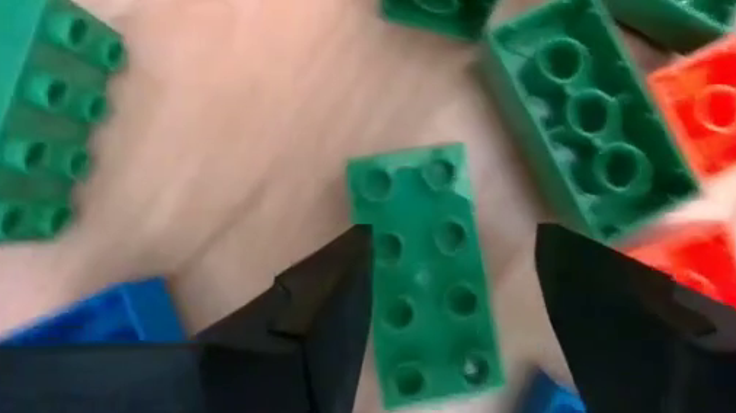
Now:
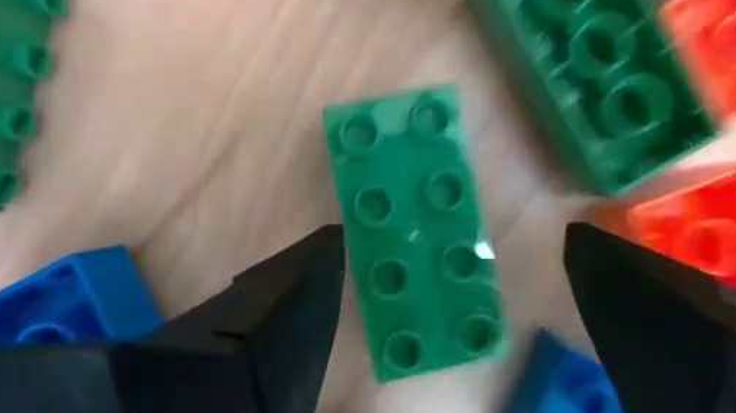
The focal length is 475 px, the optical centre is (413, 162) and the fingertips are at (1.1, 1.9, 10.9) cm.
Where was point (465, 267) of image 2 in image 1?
[464, 305]
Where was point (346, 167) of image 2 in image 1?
[364, 213]
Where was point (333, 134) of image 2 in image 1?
[354, 183]
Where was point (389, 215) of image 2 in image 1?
[400, 256]
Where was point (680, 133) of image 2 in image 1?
[661, 189]
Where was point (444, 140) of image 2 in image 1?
[451, 193]
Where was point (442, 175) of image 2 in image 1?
[448, 223]
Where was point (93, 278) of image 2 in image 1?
[137, 305]
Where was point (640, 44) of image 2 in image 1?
[626, 112]
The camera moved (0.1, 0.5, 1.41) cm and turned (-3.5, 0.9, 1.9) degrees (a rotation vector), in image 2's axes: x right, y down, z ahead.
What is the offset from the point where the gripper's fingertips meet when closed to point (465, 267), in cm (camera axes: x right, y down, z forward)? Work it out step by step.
Match in image 1: (464, 305)
Lens distortion: small
Corrected for the turn = (464, 305) rotated by (3.5, -0.9, -1.9) degrees = (460, 272)
Disparity in x = 460 − 465 = -5 px, too small to triangulate
Estimated depth ≈ 10.3 cm
Right of the camera = (x − centre x) × depth / focal length = (465 − 413) × 10.3 / 475 = 1.1 cm
Down from the camera = (y − centre y) × depth / focal length = (267 − 162) × 10.3 / 475 = 2.3 cm
From the fingertips = (right, down, depth) − fingertips = (1.1, 2.3, 10.3) − (1.1, 1.9, 10.9) = (0.0, 0.4, -0.6) cm
Would the fingertips close on that exact spot? yes
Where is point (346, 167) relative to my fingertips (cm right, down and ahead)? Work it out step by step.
Match in image 1: (364, 213)
Lens distortion: small
Corrected for the turn = (364, 213) rotated by (3.5, -0.9, -1.9) degrees = (358, 186)
Disparity in y = 186 − 167 = 19 px
Pixels from centre = 186 − 162 = 24 px
Depth = (focal length × move down − pixels from centre × move ahead) / disparity = (475 × 0.5 − 24 × 1.41) / 19 = (237.5 − 33.84) / 19 = 203.66 / 19 = 10.7 cm
Right of the camera = (x − centre x) × depth / focal length = (346 − 413) × 10.7 / 475 = -1.5 cm
Down from the camera = (y − centre y) × depth / focal length = (167 − 162) × 10.7 / 475 = 0.1 cm
From the fingertips = (right, down, depth) − fingertips = (-1.5, 0.1, 10.7) − (1.1, 1.9, 10.9) = (-2.6, -1.8, -0.2) cm
Would the fingertips close on that exact spot? maybe
